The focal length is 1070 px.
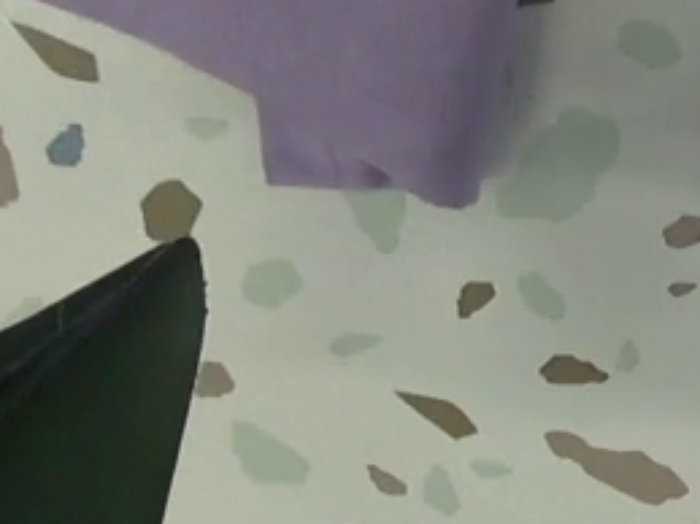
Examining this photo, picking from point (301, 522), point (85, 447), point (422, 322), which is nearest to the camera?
point (85, 447)

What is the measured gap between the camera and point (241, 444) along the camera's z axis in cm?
25.1

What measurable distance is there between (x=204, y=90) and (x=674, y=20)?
0.09 metres

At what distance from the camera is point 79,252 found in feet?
0.77

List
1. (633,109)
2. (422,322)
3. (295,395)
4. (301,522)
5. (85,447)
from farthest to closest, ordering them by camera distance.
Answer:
(301,522)
(295,395)
(422,322)
(633,109)
(85,447)

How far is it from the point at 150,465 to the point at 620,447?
0.12m

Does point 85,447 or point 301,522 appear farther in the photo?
point 301,522

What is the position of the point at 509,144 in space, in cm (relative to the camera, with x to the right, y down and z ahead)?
(2.9, -2.2, 19.2)

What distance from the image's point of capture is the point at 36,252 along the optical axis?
237 mm

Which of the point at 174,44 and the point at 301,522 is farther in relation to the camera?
the point at 301,522

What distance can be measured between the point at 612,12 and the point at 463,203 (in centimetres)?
4.6

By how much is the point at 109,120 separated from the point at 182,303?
80 mm

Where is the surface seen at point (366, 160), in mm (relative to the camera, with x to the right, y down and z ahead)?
(3, -19, 200)

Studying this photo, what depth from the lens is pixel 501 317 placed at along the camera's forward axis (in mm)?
212

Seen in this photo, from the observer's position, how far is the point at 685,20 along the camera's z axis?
0.556 feet

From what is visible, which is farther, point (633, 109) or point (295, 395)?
point (295, 395)

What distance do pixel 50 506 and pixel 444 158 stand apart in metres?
0.10

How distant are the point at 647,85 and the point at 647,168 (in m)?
0.02

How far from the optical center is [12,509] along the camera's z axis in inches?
3.87

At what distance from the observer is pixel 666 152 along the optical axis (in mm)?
183

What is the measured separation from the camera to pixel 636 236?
19.4 centimetres

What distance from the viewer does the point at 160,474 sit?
0.454 ft

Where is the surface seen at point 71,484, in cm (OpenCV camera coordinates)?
(-2.6, 2.1, 11.0)
